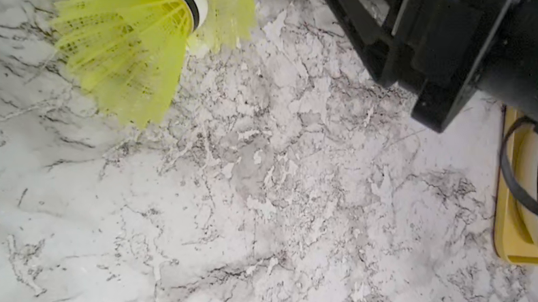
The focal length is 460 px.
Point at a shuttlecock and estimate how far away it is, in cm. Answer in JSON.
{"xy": [122, 34], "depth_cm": 22.2}
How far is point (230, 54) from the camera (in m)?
0.291
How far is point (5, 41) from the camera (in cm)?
21.0
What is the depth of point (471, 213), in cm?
50.2
